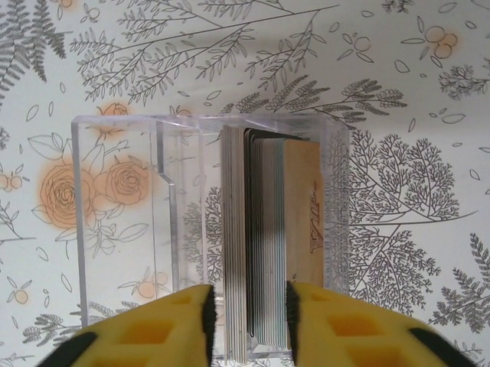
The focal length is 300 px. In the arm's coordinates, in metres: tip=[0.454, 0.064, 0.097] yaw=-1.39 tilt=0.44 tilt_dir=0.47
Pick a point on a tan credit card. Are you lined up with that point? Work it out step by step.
Tan credit card: pixel (303, 180)
Where the gripper would land: (254, 285)
Error right in the picture ≈ 0.018 m
Error up in the picture ≈ 0.036 m
Picture right, in the arm's axes = (cos(yaw), sin(yaw)) = (cos(-1.39), sin(-1.39)) = (0.180, -0.984)
Picture up, in the arm's axes = (-sin(yaw), cos(yaw)) = (0.984, 0.180)
Move = error right × picture right + error up × picture up = 0.018 × (0.180, -0.984) + 0.036 × (0.984, 0.180) = (0.039, -0.011) m
Goal = tip + move = (0.454, 0.064) + (0.039, -0.011) = (0.493, 0.053) m
Length of the move = √(0.039² + (-0.011)²) = 0.041 m
Lined up (within 0.02 m)? 0.041 ≥ 0.02, so no
